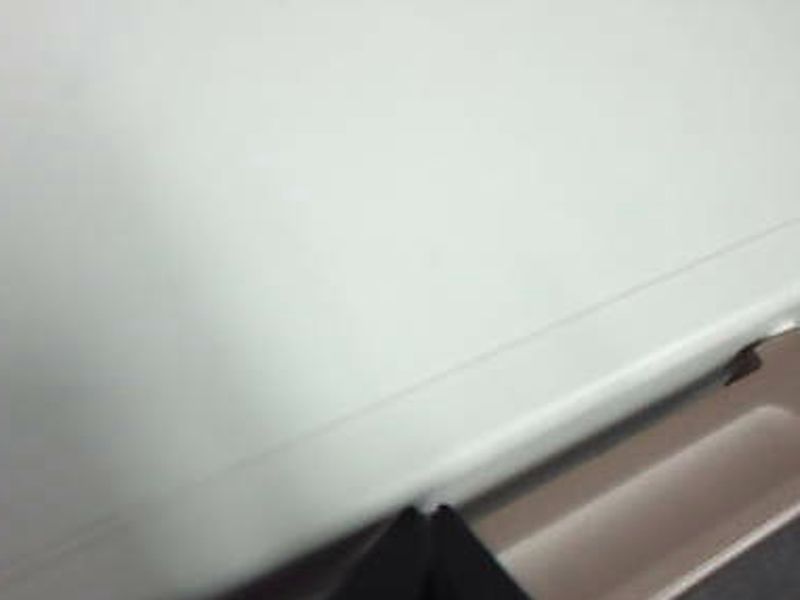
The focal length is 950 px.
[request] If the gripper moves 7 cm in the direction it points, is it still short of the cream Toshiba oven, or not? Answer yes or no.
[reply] no
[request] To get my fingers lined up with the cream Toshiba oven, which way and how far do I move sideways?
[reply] left by 2.9 cm
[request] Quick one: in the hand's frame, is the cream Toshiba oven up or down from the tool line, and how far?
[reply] up by 3.8 cm
